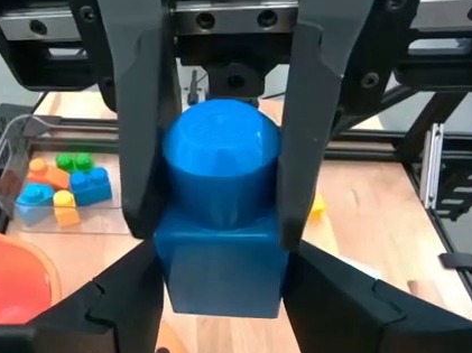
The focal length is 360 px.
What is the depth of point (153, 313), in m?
0.085
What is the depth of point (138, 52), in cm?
9.1
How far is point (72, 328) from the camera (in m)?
0.056
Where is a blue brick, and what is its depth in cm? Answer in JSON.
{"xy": [90, 188], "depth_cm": 57.3}
